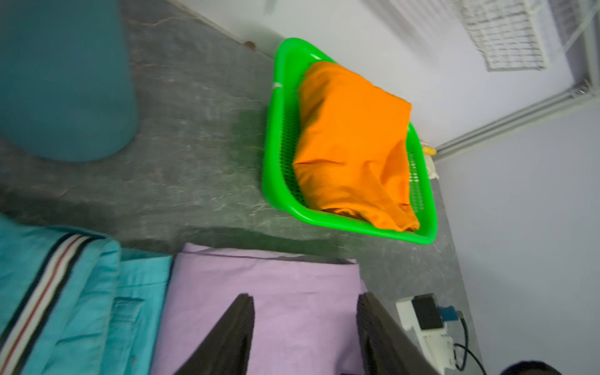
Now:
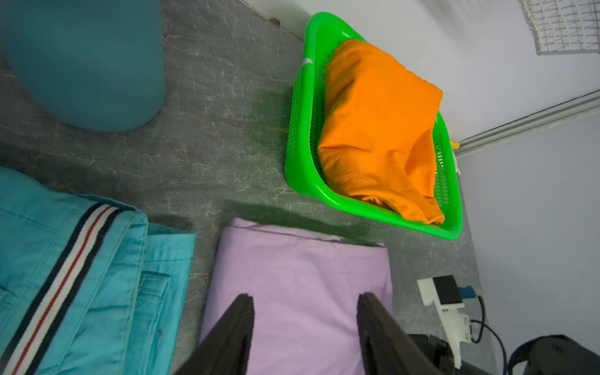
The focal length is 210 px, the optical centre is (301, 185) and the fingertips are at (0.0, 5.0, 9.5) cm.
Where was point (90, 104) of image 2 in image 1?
[57, 138]
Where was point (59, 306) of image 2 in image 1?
[28, 339]
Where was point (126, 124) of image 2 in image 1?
[99, 153]
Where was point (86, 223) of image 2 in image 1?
[55, 255]
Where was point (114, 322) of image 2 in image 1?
[85, 351]
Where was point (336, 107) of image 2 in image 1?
[309, 125]
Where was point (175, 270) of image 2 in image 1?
[149, 294]
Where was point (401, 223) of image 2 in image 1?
[374, 233]
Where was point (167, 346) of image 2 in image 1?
[141, 372]
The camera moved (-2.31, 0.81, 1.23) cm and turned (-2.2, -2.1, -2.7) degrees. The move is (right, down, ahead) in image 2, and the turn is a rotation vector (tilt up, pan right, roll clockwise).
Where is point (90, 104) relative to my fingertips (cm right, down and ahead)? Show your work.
In image 1: (57, 138)
Lens distortion: small, but non-square pixels can throw off triangulation
Depth ≈ 16.1 cm
Right of the camera ≈ -16.2 cm
Down from the camera ≈ -5.8 cm
From the fingertips = (right, down, depth) - fingertips = (-16.2, -5.8, 16.1) - (0.0, 5.0, 9.5) = (-16.2, -10.8, 6.6) cm
Between the fingers? no
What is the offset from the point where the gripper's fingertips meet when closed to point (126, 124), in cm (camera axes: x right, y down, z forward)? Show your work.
In image 1: (99, 153)
Lens distortion: small, but non-square pixels can throw off triangulation
Depth ≈ 19.4 cm
Right of the camera ≈ -16.1 cm
Down from the camera ≈ -5.2 cm
From the fingertips = (right, down, depth) - fingertips = (-16.1, -5.2, 19.4) - (0.0, 5.0, 9.5) = (-16.1, -10.2, 9.9) cm
Between the fingers? no
